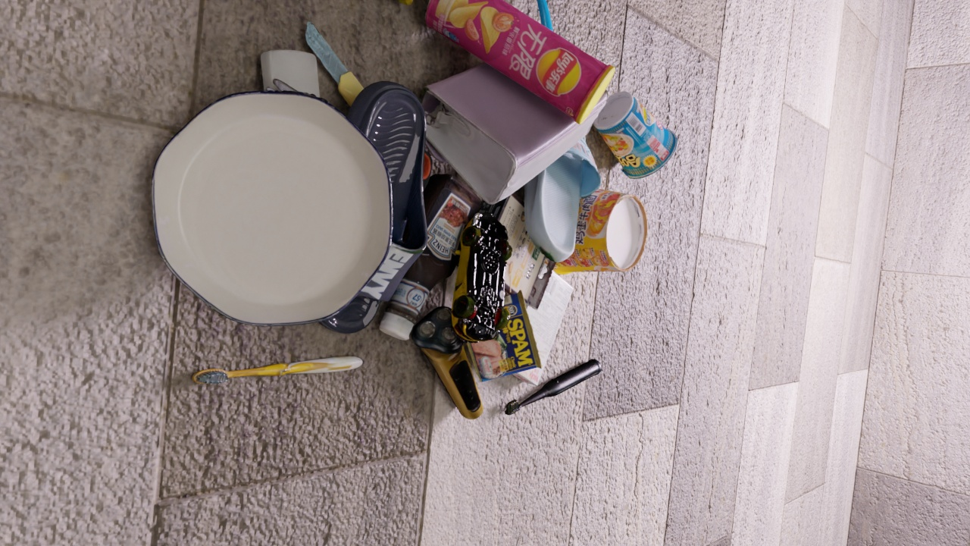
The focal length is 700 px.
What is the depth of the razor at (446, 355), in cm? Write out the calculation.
Edges: (429, 311), (472, 419)
Real size parallel to the image plane ≈ 14.2 cm
Size in pixels = √((472 - 429)² + (419 - 311)²) = 116 px
Distance from the camera = focal length × real size / size in pixels = 700 × 14.2 / 116 = 85.7 cm
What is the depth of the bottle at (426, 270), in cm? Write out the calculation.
Edges: (460, 176), (392, 337)
Real size parallel to the image plane ≈ 20.3 cm
Size in pixels = √((460 - 392)² + (337 - 176)²) = 175 px
Distance from the camera = focal length × real size / size in pixels = 700 × 20.3 / 175 = 81.2 cm
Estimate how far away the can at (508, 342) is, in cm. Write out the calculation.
Edges: (506, 294), (525, 370)
Real size parallel to the image plane ≈ 9.9 cm
Size in pixels = √((525 - 506)² + (370 - 294)²) = 78 px
Distance from the camera = focal length × real size / size in pixels = 700 × 9.9 / 78 = 88.8 cm
